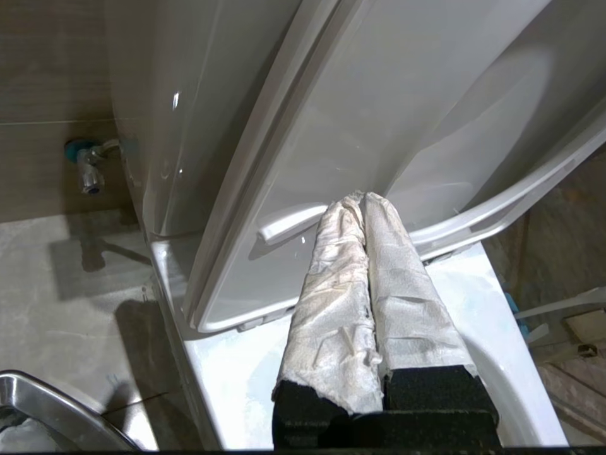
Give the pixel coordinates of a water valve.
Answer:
(89, 165)

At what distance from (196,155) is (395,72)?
5.70 inches

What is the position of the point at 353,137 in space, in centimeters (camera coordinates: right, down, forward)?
(2.3, -4.2, 19.0)

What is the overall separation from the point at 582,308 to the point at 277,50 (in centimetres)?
77.7

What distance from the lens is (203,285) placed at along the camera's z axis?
28.3 centimetres

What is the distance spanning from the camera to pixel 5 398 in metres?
0.400

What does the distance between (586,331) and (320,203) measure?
2.415 ft

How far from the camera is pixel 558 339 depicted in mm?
770

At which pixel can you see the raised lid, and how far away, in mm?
[357, 95], 168 mm

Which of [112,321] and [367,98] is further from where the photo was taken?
[112,321]

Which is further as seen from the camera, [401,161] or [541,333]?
[541,333]

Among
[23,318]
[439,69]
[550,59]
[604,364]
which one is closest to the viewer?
[439,69]

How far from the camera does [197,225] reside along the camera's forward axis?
0.374m

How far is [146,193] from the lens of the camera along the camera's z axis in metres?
0.329

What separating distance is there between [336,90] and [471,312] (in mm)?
418

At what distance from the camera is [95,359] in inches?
27.26

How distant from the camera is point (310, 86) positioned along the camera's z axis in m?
0.157

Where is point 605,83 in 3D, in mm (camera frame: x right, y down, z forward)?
(259, -123, 337)

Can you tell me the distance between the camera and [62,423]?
0.413 meters
